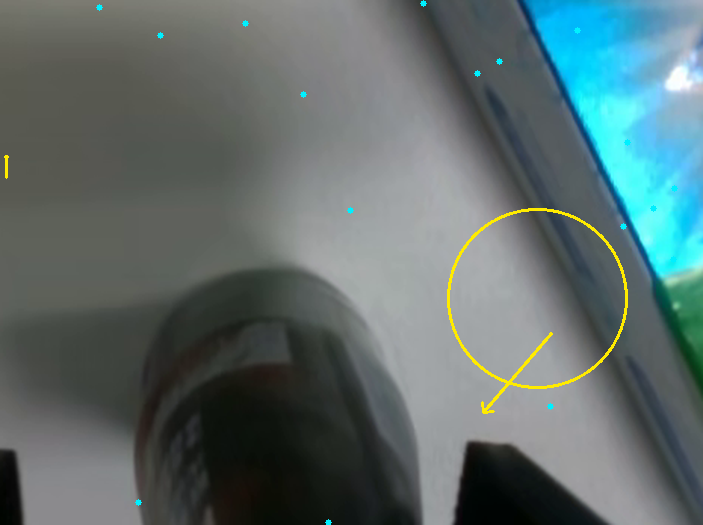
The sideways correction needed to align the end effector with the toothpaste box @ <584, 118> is 45 millimeters right.
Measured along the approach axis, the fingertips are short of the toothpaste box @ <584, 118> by 25 millimeters.
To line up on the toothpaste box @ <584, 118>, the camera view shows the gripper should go up.
